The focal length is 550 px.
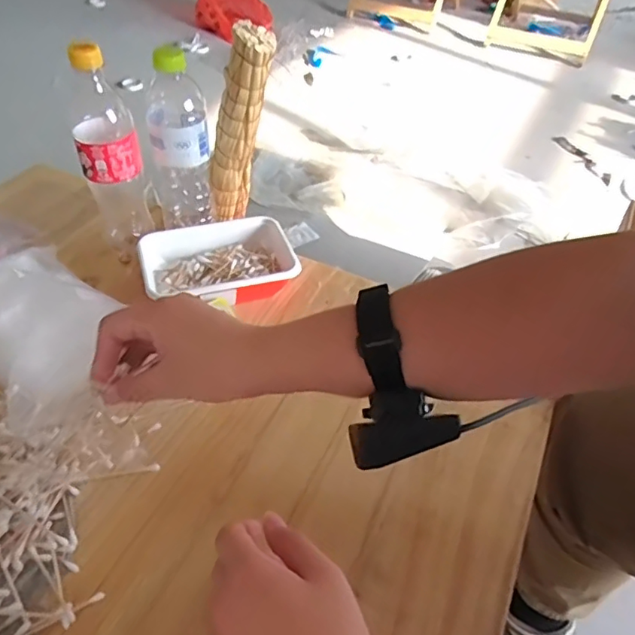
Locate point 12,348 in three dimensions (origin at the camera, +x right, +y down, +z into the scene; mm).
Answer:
(-287, 29, 513)

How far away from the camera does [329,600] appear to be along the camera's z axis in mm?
316

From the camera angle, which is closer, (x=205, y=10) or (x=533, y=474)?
(x=533, y=474)

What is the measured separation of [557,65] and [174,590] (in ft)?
8.80

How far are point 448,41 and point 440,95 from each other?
1.193ft

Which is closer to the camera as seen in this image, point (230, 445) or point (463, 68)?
point (230, 445)

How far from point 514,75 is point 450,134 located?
623mm

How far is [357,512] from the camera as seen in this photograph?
45.5cm

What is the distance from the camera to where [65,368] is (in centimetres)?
52.9

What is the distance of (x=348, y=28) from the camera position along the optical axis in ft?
7.98

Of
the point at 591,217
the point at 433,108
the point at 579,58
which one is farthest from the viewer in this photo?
the point at 579,58

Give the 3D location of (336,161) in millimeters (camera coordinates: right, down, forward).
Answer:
(62, -502, 1754)

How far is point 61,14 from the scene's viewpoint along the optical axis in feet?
7.91

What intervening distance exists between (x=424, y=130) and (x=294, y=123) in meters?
0.49

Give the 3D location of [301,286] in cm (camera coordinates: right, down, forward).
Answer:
(-1.9, -3.7, 64.5)

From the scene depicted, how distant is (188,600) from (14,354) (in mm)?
278

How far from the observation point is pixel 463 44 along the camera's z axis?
2403 mm

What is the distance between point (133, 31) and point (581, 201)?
6.398ft

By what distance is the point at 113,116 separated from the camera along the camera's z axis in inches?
21.34

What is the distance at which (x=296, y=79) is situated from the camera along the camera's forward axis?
209.3cm

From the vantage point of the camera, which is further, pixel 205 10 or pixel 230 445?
pixel 205 10

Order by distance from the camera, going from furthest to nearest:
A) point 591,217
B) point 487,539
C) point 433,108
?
point 433,108 > point 591,217 > point 487,539

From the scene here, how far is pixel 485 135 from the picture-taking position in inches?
79.58
